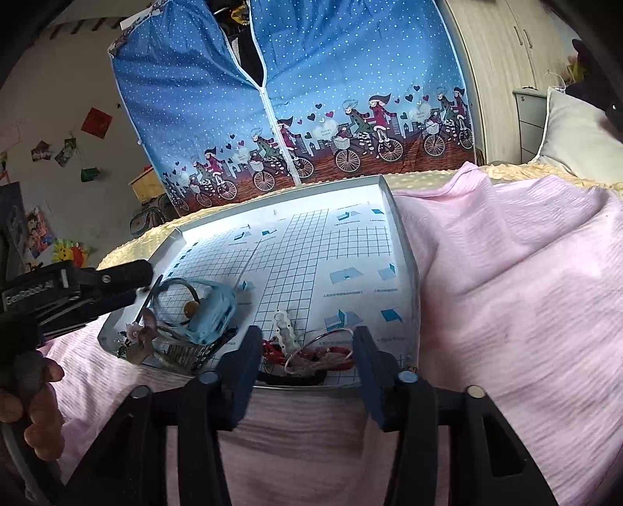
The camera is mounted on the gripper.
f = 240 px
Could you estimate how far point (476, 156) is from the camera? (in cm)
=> 73.9 cm
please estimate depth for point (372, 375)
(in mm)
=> 80 mm
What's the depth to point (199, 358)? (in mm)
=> 173 mm
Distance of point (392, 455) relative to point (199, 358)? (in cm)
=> 15.8 cm
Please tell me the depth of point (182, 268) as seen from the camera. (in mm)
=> 311 mm
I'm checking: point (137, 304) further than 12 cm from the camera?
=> yes
